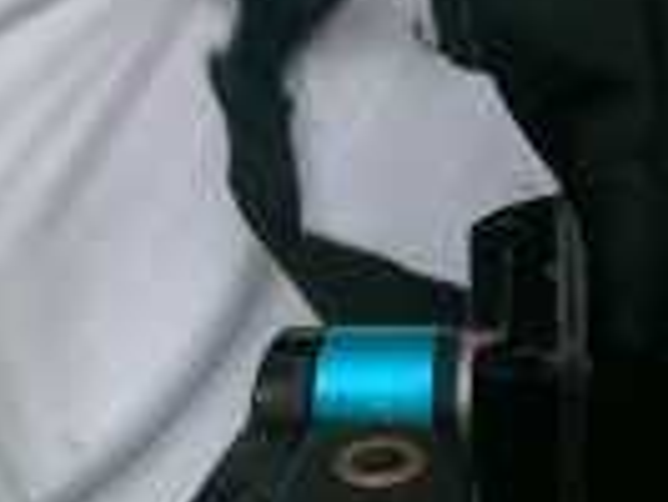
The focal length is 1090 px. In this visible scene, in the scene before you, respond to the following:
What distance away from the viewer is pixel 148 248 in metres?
0.197

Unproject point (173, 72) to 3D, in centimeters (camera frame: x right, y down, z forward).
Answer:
(-2.9, -3.3, 21.2)

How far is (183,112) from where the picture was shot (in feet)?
0.679

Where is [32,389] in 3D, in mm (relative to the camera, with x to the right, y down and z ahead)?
(-49, 23, 192)

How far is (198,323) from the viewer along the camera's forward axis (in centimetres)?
18.5

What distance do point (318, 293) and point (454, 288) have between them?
2.2 centimetres

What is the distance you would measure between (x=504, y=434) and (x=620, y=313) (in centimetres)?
1.8

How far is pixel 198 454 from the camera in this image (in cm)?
17.6

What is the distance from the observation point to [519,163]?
0.584 ft

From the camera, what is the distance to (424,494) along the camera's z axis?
65 mm

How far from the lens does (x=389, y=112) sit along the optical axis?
0.628 ft

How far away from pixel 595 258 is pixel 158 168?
129 mm

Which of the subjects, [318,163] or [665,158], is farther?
[318,163]

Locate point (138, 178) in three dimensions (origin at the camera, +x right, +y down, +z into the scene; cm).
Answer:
(-3.4, -1.3, 20.4)

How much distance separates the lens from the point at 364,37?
0.658ft

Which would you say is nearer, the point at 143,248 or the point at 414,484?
the point at 414,484

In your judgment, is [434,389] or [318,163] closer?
[434,389]

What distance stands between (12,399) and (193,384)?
33 mm

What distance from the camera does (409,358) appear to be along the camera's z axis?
0.262 feet

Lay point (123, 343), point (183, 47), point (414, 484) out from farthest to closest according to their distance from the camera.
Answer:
point (183, 47) > point (123, 343) > point (414, 484)

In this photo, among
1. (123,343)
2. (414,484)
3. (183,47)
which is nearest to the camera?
(414,484)

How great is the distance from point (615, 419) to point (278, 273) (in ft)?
0.341
